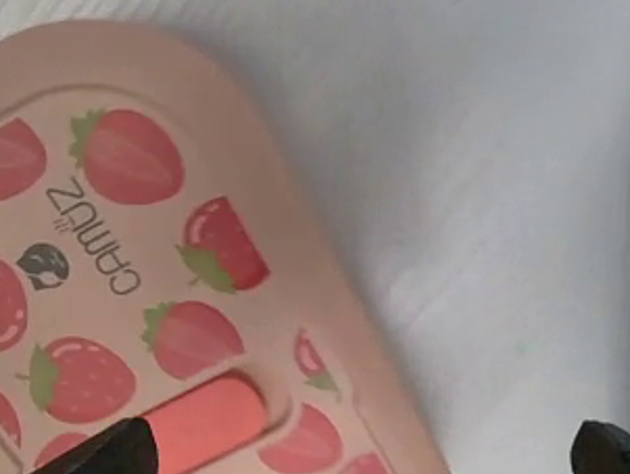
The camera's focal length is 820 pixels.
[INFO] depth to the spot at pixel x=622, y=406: 0.26 m
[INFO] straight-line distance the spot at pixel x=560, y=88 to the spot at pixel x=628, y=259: 0.06 m
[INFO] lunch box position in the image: x=128, y=314
